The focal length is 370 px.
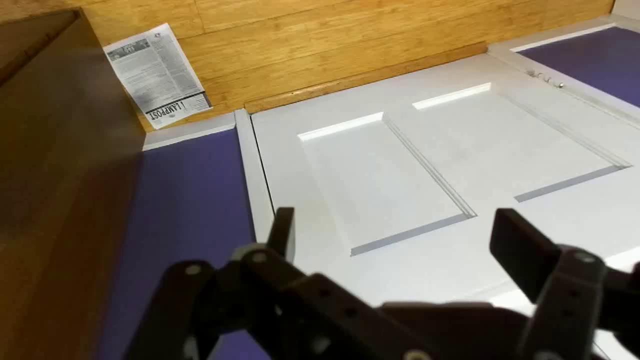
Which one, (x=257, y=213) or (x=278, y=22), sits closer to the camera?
(x=257, y=213)

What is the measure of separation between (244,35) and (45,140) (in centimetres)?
66.3

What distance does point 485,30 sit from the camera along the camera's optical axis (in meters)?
1.337

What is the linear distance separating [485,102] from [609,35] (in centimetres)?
63.2

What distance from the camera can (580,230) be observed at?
69.7 centimetres

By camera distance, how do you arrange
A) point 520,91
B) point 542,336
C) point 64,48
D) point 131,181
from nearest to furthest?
point 542,336 → point 64,48 → point 131,181 → point 520,91

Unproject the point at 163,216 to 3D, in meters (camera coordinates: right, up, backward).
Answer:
(-0.398, -0.086, -0.918)

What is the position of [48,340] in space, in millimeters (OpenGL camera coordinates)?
(-397, -230, -532)

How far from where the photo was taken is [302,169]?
38.89 inches

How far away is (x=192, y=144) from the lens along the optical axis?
3.828ft

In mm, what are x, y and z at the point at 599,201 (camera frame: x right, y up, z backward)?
(563, -39, -746)

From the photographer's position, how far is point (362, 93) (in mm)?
1288

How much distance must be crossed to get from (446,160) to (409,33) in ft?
1.869

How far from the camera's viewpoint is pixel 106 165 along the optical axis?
2.864 feet

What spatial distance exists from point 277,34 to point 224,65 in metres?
0.196

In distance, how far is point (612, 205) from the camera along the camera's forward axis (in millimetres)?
732

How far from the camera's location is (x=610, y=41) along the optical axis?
1.283 meters

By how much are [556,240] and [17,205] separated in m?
0.903

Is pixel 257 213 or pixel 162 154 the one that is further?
pixel 162 154

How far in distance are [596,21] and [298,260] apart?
149.9 centimetres

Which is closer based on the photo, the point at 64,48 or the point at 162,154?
the point at 64,48

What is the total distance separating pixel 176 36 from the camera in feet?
3.568

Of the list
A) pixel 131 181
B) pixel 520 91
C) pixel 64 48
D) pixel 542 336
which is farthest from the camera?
pixel 520 91
